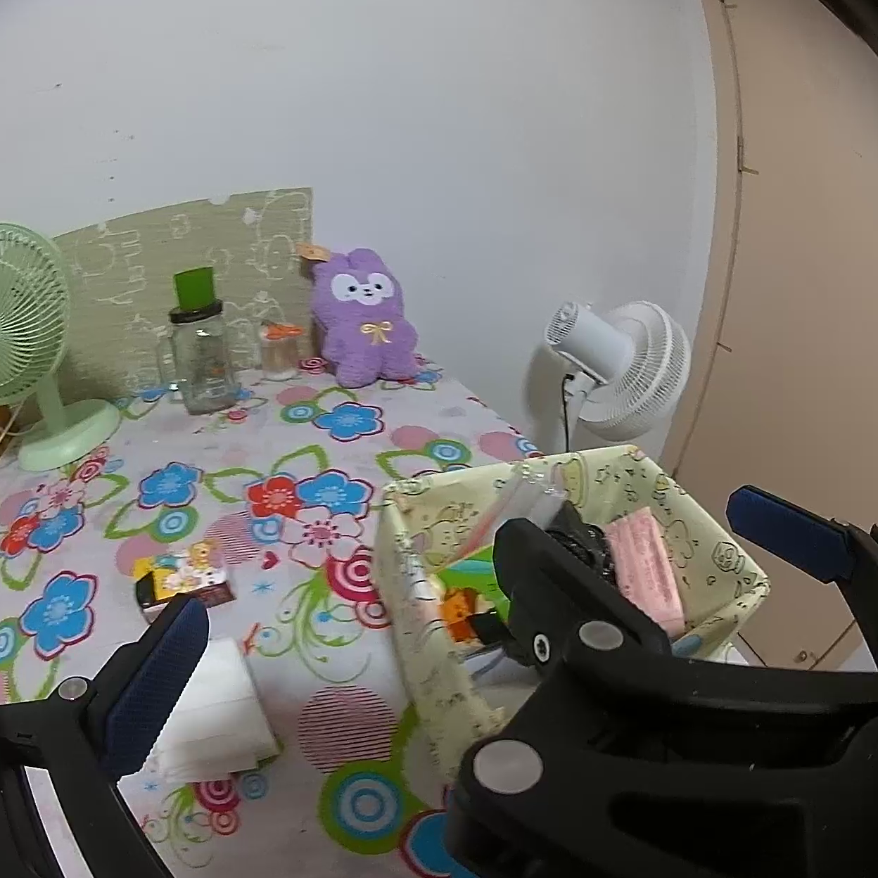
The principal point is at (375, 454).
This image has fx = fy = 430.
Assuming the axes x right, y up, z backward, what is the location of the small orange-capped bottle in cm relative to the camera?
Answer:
-14.5, 17.5, -57.9
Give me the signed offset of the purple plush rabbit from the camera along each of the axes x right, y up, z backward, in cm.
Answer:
-2.4, 21.2, -55.7
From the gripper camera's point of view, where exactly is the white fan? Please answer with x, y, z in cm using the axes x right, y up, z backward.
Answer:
43.3, 19.5, -67.6
